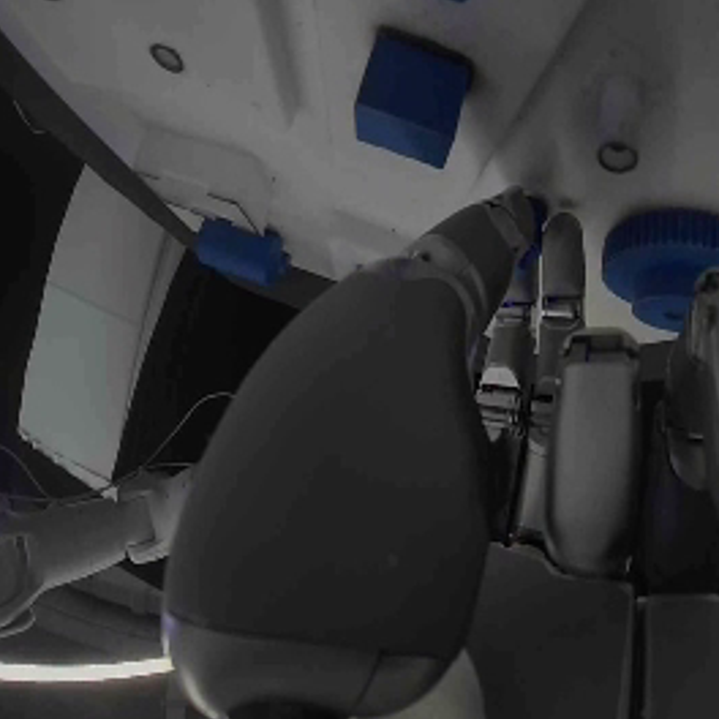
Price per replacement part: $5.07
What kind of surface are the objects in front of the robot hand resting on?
They are on a pale, whitish surface with a few ridges and round fittings.

From the camera's point of view, how much farther is the spot at (358, 219) than the spot at (208, 36), in cm?
10.5 centimeters

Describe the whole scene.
A dark grey robotic hand reaches over a pale surface holding several blue pieces, including a block and a toothed wheel. Another robotic limb is partly visible at the lower left, near a thin cable and a bright curved strip. The surroundings are dim, with dark areas beyond the surface.

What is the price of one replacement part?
$5.07

Distance from camera to the blue gear at (668, 262): does it exceed 6 centimeters? (yes/no)
yes

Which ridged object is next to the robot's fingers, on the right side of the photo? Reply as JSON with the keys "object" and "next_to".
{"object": "blue gear", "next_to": "robot fingers"}

What's the depth of the spot at (657, 306) in this frame, in cm?
9.8 centimeters

